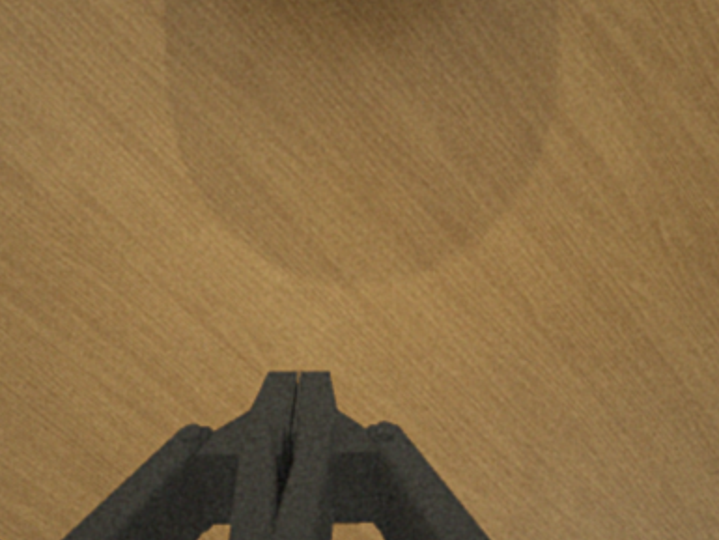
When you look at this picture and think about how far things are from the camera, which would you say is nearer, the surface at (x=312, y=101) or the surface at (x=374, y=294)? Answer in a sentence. The surface at (x=312, y=101) is nearer.
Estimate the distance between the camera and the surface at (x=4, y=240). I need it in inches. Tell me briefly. Somewhere near 8.1 inches.
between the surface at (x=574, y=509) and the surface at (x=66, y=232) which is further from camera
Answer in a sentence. I'd go with the surface at (x=574, y=509).
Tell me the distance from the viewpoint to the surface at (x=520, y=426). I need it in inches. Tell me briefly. Maybe 10.1 inches.
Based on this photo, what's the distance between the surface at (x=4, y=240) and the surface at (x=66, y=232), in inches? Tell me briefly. 1.6 inches
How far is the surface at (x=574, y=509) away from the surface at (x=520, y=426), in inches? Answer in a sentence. That's roughly 3.4 inches.
